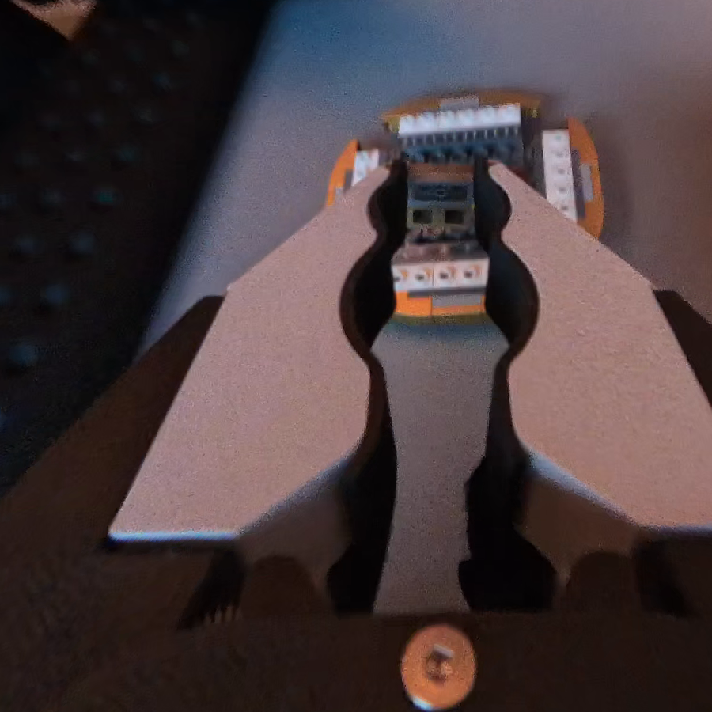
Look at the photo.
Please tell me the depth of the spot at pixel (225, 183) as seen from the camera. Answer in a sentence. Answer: The estimated depth of the spot at pixel (225, 183) from the camera is 26.8 centimetres.
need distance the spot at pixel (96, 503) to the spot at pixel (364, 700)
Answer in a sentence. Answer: The spot at pixel (96, 503) and the spot at pixel (364, 700) sit about 3.6 centimetres from each other.
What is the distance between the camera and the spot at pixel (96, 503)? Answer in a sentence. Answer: Along the camera's viewing axis, the spot at pixel (96, 503) is 7.6 centimetres out.
